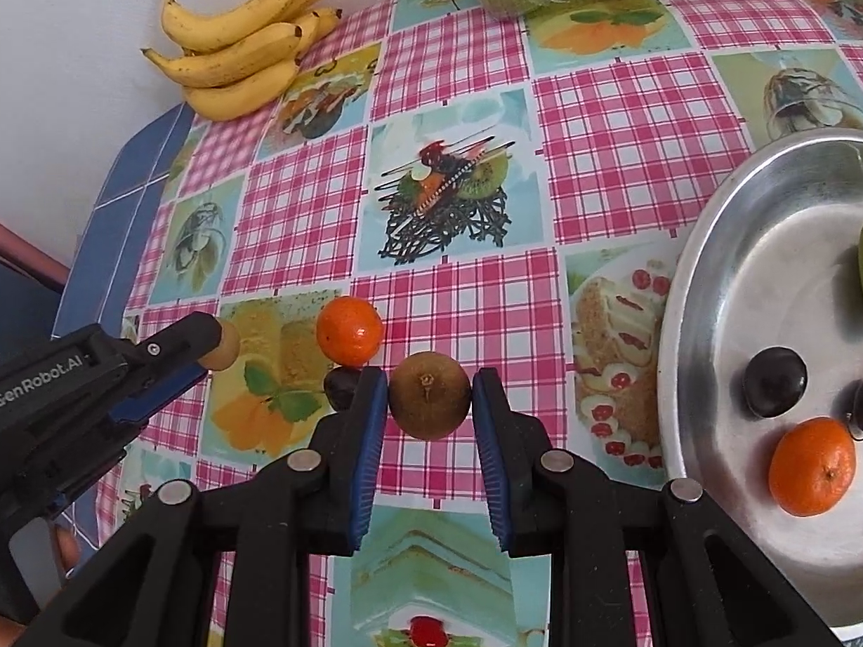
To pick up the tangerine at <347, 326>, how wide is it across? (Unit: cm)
4 cm
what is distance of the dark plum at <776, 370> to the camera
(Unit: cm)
13 cm
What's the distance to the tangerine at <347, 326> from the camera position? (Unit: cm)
22 cm
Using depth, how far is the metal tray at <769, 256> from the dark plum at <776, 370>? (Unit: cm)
6 cm
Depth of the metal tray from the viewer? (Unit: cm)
16 cm
